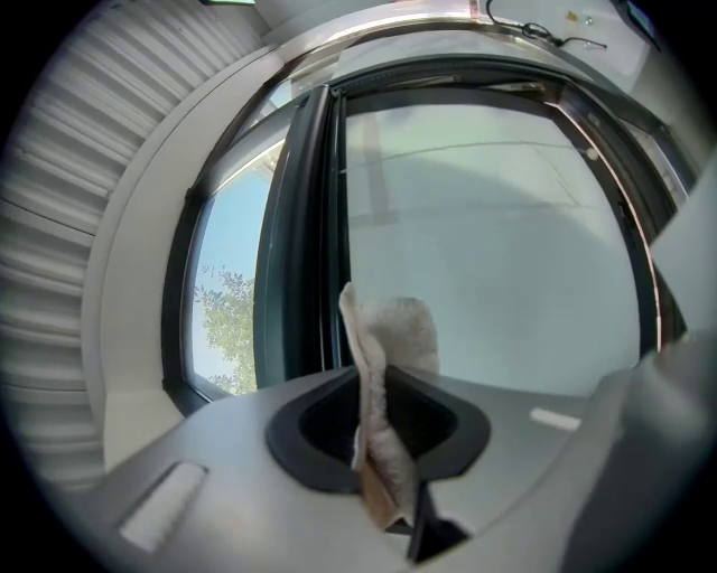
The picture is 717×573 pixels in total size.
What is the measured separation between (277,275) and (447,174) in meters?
0.307

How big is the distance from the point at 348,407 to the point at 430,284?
7.00 inches

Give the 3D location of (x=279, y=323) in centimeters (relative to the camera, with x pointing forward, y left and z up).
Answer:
(16.7, 8.9, -4.5)

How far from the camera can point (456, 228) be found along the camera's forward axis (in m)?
0.221

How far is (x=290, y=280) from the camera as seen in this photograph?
181mm

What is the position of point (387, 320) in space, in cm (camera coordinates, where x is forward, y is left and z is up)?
(11.1, -1.6, -2.6)

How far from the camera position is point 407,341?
0.360 ft

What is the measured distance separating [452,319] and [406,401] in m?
0.151

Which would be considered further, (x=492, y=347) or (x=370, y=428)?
(x=492, y=347)

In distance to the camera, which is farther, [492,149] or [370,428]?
[492,149]

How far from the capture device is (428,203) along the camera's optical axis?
24.1cm

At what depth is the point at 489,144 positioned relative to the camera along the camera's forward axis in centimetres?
23.2

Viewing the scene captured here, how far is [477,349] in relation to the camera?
0.602 ft

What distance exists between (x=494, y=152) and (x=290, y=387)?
1.466 ft

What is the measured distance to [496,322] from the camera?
18.3 centimetres

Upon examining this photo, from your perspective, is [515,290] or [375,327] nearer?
[375,327]

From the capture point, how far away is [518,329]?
0.173 metres
